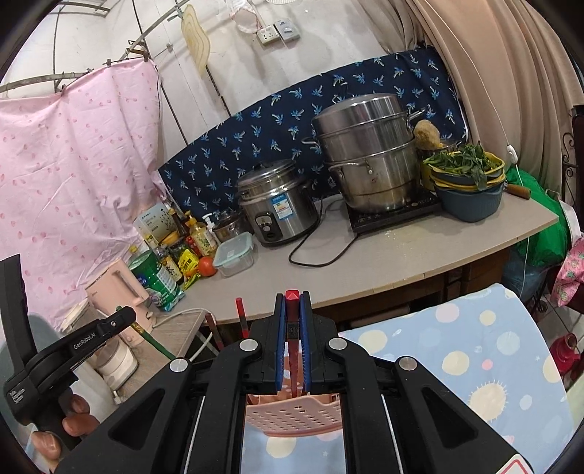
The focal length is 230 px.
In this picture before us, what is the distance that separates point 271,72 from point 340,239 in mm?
825

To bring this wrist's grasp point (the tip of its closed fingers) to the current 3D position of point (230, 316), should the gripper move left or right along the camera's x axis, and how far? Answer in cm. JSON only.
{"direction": "left", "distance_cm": 16.7}

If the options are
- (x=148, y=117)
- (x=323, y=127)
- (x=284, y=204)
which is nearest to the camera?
(x=323, y=127)

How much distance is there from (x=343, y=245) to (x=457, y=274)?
379 mm

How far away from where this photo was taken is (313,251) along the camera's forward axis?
67.8 cm

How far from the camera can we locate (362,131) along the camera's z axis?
488mm

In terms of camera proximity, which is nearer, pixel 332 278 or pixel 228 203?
pixel 332 278

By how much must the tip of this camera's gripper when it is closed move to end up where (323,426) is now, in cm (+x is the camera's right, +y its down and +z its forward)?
(4.2, 22.3, 11.6)

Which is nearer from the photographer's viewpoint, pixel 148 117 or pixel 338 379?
pixel 338 379

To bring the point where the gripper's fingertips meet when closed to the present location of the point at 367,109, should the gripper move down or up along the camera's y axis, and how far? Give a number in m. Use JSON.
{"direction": "up", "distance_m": 0.365}

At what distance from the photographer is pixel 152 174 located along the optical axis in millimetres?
954

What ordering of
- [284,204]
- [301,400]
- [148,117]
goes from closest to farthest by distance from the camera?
[301,400] → [284,204] → [148,117]

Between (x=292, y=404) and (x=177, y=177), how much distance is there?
3.739 feet

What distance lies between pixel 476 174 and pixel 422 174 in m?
0.276

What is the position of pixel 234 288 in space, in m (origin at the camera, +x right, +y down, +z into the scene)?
(-0.182, 0.134, 0.675)

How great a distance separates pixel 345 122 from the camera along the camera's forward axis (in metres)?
0.495

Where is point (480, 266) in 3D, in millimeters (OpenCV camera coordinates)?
(575, 66, 516)

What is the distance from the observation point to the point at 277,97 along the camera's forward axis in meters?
0.774

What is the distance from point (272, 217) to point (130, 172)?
0.724 meters

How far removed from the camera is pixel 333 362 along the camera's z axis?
0.233 ft

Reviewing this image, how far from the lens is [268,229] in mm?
743

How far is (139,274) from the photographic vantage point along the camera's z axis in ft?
2.063

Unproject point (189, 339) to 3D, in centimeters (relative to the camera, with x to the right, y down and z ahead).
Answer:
(-26.3, 24.0, 49.6)

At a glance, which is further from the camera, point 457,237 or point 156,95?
point 156,95

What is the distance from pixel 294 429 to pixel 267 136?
0.960m

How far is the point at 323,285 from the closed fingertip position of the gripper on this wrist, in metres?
0.406

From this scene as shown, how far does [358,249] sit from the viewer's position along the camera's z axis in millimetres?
588
